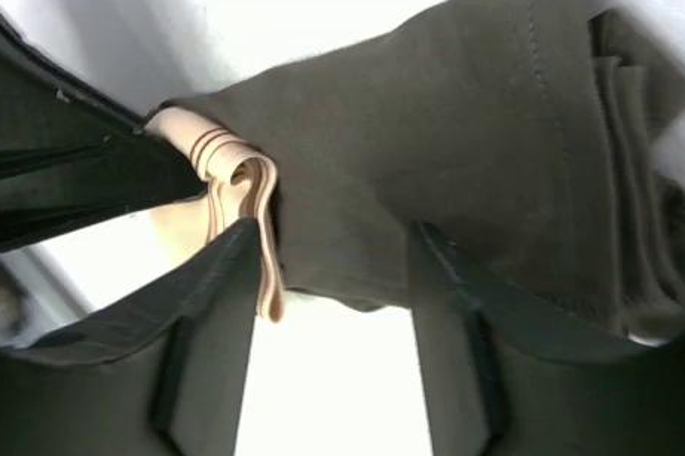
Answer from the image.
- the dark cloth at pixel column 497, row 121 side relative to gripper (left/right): right
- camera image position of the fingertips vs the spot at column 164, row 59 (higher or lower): lower
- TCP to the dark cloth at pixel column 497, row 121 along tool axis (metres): 0.02
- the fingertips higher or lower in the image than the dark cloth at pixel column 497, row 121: lower
